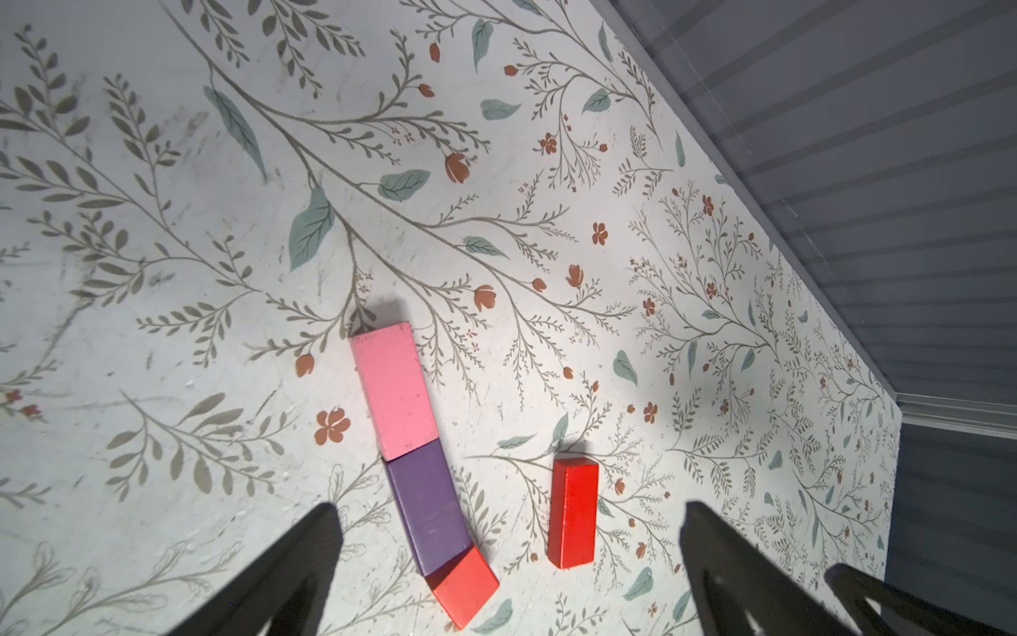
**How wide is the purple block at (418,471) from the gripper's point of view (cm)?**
2.8cm

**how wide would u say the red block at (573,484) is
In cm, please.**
3.1cm

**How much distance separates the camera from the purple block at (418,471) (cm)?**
18.1cm

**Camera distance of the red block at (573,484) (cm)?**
23.0cm

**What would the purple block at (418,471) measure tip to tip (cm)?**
6.0cm

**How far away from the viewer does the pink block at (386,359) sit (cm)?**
17.5cm

